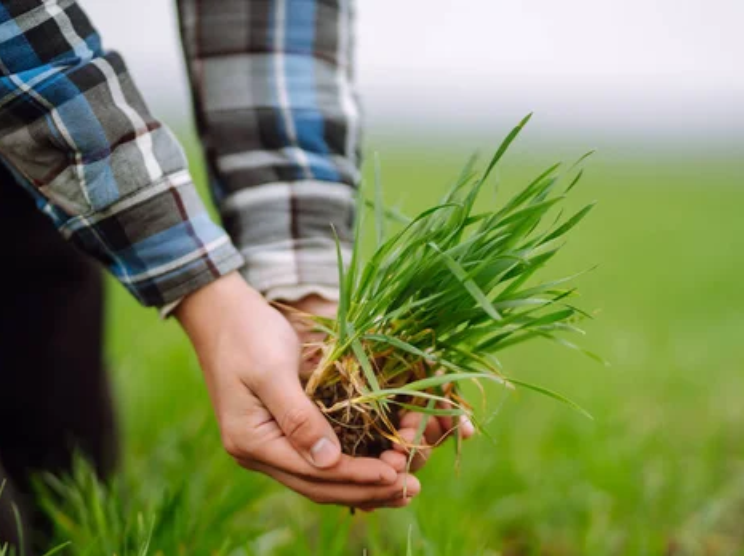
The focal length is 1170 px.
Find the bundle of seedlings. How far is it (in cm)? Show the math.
Pixel: (444, 304)
Edge pixels: (332, 422), (578, 163)
Apparent size = sqrt((578 - 332)**2 + (422 - 163)**2) = 357 px
Actual size ~ 23.0 cm
Distance = focal length * actual size / apparent size = 1170 * 23.0 / 357 = 75.4 cm
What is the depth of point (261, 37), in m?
0.879
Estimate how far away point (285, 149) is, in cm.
87.2
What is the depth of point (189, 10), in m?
0.877
